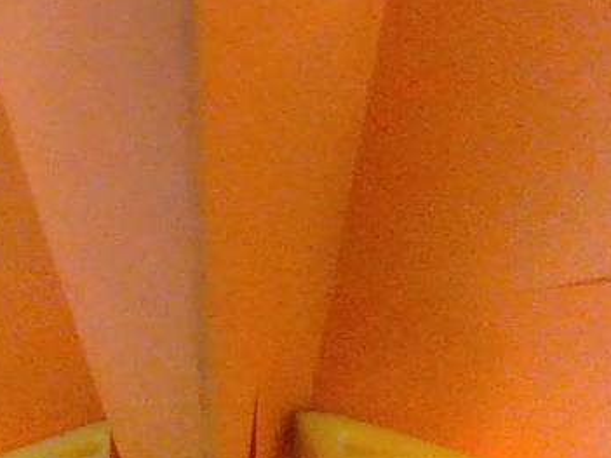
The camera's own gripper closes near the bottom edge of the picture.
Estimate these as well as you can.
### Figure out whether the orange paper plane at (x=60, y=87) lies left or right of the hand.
left

